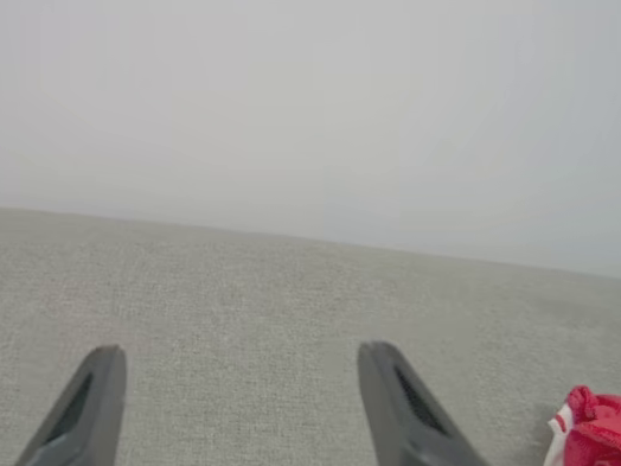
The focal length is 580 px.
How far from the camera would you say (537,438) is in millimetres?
314

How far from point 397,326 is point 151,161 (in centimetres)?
36.2

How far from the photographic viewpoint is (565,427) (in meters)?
0.302

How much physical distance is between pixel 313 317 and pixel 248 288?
0.173 ft

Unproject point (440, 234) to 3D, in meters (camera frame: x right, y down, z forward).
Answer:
(0.153, 0.002, 0.717)

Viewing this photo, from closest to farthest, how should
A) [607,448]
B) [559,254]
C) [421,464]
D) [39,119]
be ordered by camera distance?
[421,464]
[607,448]
[39,119]
[559,254]

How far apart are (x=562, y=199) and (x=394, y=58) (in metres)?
0.271

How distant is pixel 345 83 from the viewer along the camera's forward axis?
2.042 feet

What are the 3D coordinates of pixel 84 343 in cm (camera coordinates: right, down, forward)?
(-12.9, 6.3, 32.0)

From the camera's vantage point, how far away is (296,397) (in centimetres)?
30.8

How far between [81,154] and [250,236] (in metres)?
0.248

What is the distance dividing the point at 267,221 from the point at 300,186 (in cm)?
5.5

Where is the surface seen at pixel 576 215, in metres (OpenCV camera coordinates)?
(0.315, -0.020, 0.733)

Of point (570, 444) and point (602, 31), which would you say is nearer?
point (570, 444)

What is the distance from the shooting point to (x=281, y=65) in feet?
1.985

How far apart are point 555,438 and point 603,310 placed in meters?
0.206

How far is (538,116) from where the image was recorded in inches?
26.37

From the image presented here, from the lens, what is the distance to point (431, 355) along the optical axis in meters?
0.364

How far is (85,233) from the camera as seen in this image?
1.465ft

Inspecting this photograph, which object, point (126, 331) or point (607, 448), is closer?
point (607, 448)

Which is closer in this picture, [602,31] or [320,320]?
[320,320]

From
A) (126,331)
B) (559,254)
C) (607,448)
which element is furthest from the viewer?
(559,254)

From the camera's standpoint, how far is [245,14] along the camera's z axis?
57.7 centimetres
